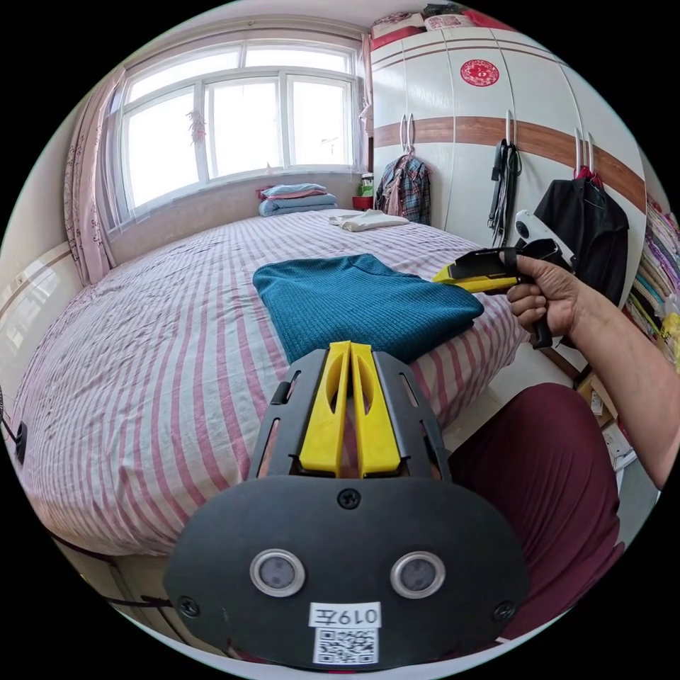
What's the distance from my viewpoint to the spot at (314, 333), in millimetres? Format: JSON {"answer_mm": 306}
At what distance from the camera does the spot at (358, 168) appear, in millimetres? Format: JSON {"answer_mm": 2657}
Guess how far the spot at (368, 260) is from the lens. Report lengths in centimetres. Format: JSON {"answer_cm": 55.1}
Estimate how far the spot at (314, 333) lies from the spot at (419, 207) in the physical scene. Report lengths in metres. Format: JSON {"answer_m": 2.426}
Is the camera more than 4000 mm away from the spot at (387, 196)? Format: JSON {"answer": false}
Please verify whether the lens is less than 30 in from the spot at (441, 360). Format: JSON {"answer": true}
